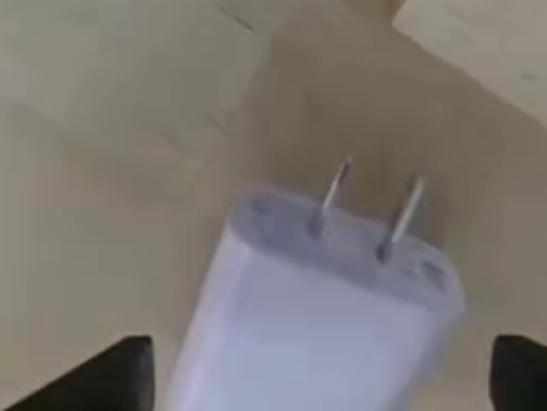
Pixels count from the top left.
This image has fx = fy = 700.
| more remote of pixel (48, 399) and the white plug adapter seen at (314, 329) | white plug adapter seen at (314, 329) |
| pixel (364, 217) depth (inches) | 4.8 |
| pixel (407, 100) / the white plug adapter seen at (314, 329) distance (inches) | 1.6 |
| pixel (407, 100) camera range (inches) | 4.5 |
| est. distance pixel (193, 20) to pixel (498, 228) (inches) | 2.4 |
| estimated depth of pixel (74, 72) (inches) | 4.6 |
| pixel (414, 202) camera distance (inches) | 4.8 |
